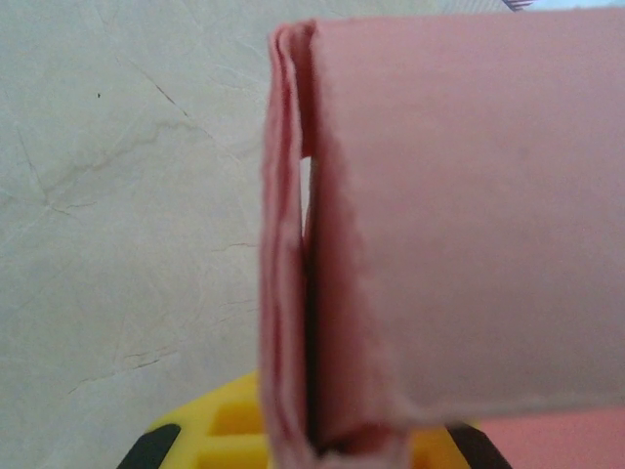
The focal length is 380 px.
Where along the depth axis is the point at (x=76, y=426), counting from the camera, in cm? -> It's roughly 13 centimetres from the lens.
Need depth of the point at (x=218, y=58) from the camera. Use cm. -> About 19 centimetres from the camera.
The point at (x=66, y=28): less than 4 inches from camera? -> No.
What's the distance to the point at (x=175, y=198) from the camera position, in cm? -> Its depth is about 17 centimetres.
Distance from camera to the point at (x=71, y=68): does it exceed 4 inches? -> Yes.
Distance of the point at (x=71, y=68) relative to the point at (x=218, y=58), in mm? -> 69 millimetres
